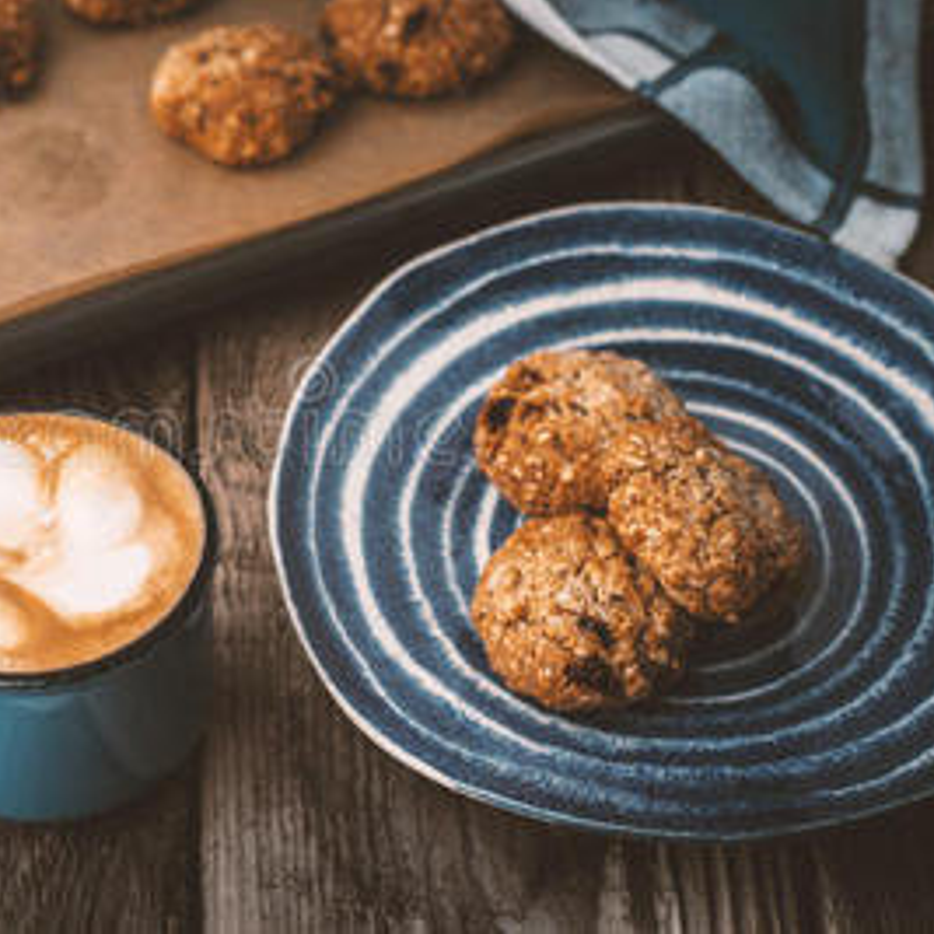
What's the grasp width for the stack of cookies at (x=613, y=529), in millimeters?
~87 mm

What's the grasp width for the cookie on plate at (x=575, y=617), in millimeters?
~53 mm

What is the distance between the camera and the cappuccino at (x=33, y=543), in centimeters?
~52.3 cm

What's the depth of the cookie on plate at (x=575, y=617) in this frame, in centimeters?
~54.2 cm

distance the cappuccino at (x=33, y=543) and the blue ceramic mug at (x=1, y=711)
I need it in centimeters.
~4.0 cm

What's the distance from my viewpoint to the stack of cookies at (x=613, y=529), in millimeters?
~564 mm

